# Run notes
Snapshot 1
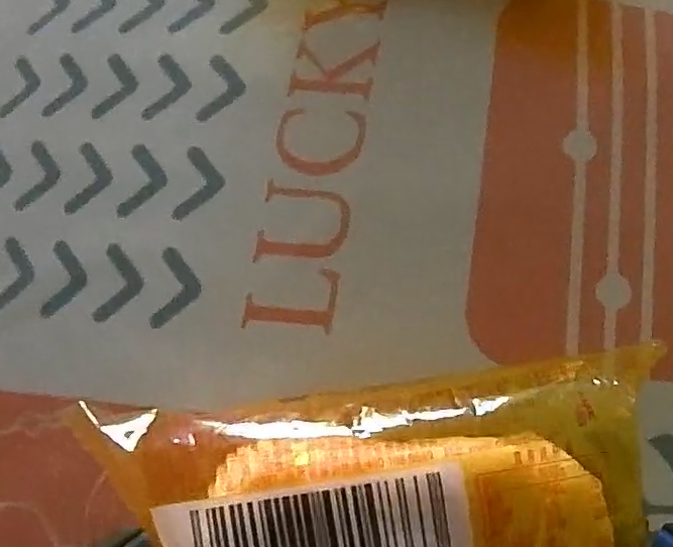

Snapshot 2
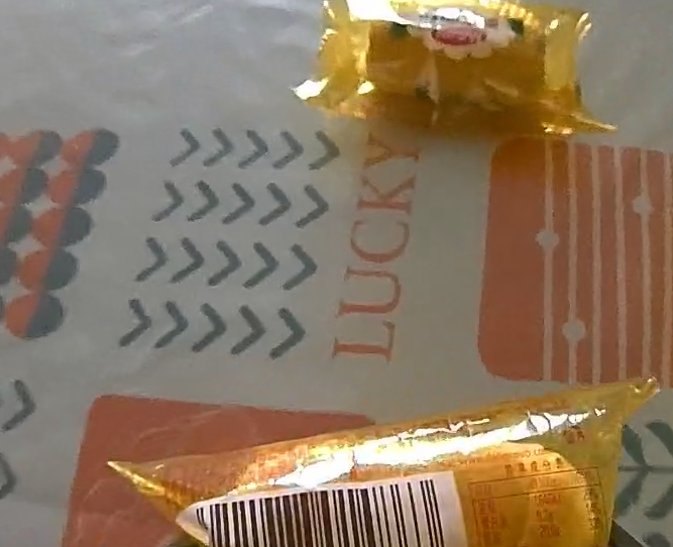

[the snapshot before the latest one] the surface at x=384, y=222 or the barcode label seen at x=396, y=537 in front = barcode label seen at x=396, y=537
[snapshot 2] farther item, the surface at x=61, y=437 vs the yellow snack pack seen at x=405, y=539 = surface at x=61, y=437
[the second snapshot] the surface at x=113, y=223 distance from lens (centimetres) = 29
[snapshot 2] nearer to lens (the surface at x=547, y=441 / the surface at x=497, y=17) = surface at x=547, y=441
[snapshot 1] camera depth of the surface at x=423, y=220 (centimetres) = 17
